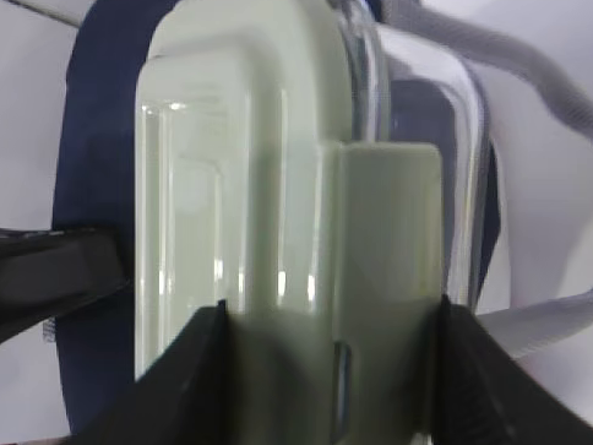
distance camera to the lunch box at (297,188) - 9.9 centimetres
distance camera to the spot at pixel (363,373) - 9.9 centimetres
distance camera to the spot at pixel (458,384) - 9.1 centimetres
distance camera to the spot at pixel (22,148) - 87.3 centimetres
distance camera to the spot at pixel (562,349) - 34.5 centimetres
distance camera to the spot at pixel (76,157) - 27.6 centimetres
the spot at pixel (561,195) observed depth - 35.9 centimetres
